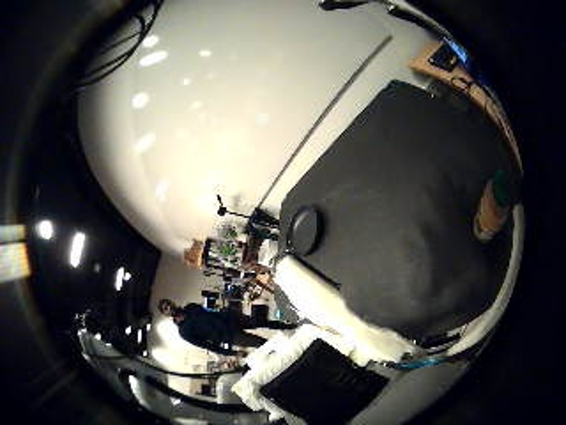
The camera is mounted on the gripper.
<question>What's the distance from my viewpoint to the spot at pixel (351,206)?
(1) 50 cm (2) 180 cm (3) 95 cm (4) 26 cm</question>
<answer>(1) 50 cm</answer>
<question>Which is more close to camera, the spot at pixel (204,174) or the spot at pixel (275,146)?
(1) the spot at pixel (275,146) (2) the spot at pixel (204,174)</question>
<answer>(1) the spot at pixel (275,146)</answer>
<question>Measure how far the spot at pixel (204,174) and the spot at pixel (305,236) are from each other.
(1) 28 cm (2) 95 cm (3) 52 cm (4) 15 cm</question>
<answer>(2) 95 cm</answer>
